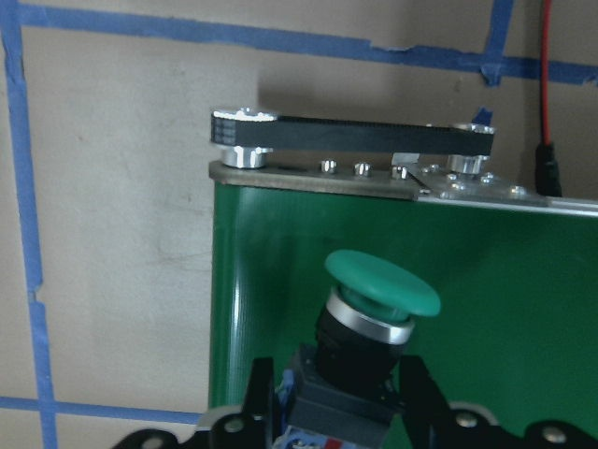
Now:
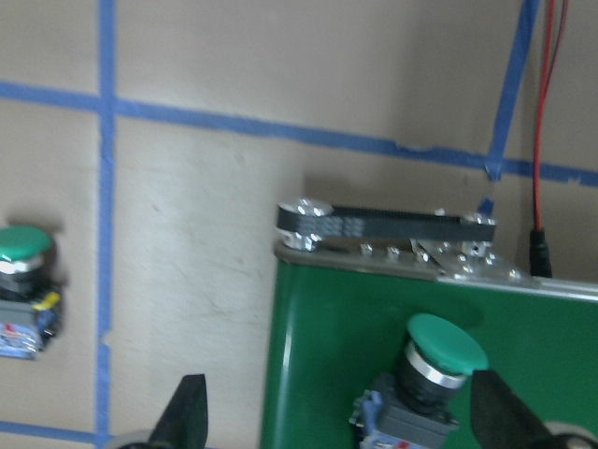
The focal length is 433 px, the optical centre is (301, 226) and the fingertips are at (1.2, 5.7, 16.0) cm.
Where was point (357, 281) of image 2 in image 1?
[314, 203]
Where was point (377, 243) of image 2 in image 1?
[344, 160]
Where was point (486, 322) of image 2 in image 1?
[482, 249]
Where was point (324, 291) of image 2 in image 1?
[274, 218]
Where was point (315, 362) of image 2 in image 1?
[268, 307]
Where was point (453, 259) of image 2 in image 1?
[441, 178]
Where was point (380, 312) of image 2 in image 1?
[347, 243]
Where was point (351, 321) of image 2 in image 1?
[311, 254]
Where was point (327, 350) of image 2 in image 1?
[281, 293]
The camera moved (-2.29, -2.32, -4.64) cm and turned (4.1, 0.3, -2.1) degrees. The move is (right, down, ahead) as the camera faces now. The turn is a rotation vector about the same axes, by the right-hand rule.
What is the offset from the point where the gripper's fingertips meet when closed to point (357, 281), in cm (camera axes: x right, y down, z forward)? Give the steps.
Same point in image 1: (314, 203)
Lens distortion: small
Without the rotation = (314, 203) rotated by (-4.1, -0.3, 2.1) degrees = (312, 234)
Parallax in y = 234 − 281 = -47 px
Pixels from centre = 234 − 226 = 8 px
Depth = (focal length × move down − pixels from centre × move ahead) ÷ parallax = (433 × (-2.32) − 8 × (-4.64)) ÷ (-47) = (-1004.56 − (-37.12)) ÷ (-47) = -967.44 ÷ (-47) = 20.6 cm
Right of the camera = (x − centre x) × depth ÷ focal length = (357 − 301) × 20.6 ÷ 433 = 2.7 cm
Down from the camera = (y − centre y) × depth ÷ focal length = (281 − 226) × 20.6 ÷ 433 = 2.6 cm
From the fingertips = (right, down, depth) − fingertips = (2.7, 2.6, 20.6) − (1.2, 5.7, 16.0) = (1.5, -3.1, 4.6) cm
Between the fingers? no
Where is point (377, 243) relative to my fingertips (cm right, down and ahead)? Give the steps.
Same point in image 1: (344, 160)
Lens distortion: small
Without the rotation = (344, 160) rotated by (-4.1, -0.3, 2.1) degrees = (343, 193)
Parallax in y = 193 − 243 = -50 px
Pixels from centre = 193 − 226 = -33 px
Depth = (focal length × move down − pixels from centre × move ahead) ÷ parallax = (433 × (-2.32) − (-33) × (-4.64)) ÷ (-50) = (-1004.56 − 153.12) ÷ (-50) = -1157.68 ÷ (-50) = 23.2 cm
Right of the camera = (x − centre x) × depth ÷ focal length = (377 − 301) × 23.2 ÷ 433 = 4.1 cm
Down from the camera = (y − centre y) × depth ÷ focal length = (243 − 226) × 23.2 ÷ 433 = 0.9 cm
From the fingertips = (right, down, depth) − fingertips = (4.1, 0.9, 23.2) − (1.2, 5.7, 16.0) = (2.9, -4.8, 7.2) cm
Between the fingers? no
